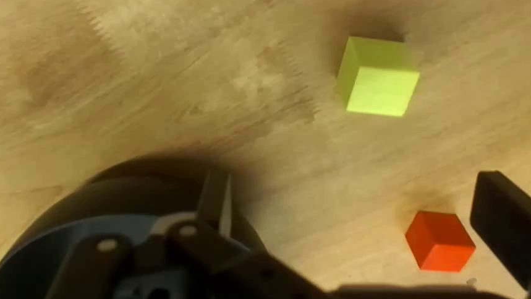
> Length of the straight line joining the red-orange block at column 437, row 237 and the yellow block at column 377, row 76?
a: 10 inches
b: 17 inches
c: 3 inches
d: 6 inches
d: 6 inches
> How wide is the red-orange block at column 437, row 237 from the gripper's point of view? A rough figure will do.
2 inches
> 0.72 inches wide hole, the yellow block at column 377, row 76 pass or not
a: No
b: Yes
a: No
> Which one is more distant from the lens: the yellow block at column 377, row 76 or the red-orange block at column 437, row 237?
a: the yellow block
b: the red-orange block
b: the red-orange block
